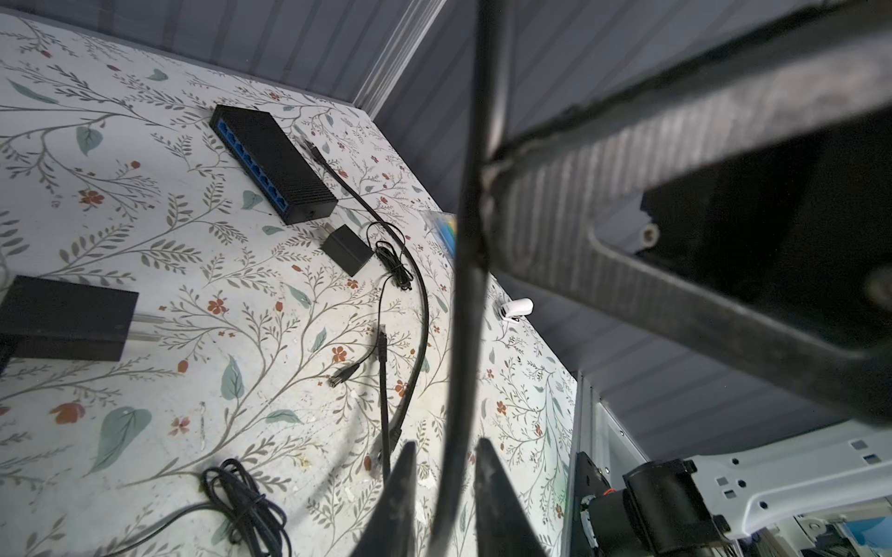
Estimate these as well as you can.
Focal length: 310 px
To line up with the power adapter @ (345, 248), the gripper must shift left.
Measured along the approach axis, the fingertips are short of the power adapter @ (345, 248) by 27 cm.
